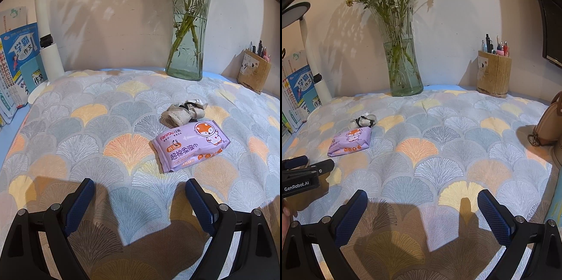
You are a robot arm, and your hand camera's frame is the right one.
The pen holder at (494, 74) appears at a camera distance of 26.1 centimeters.
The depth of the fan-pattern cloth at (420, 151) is 18.3 centimeters.
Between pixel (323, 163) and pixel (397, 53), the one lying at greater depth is pixel (397, 53).
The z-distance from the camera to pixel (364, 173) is 16.4 centimeters.
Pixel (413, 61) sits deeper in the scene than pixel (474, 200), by 18.8 centimeters.
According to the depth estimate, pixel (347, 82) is 41.4 centimeters from the camera.
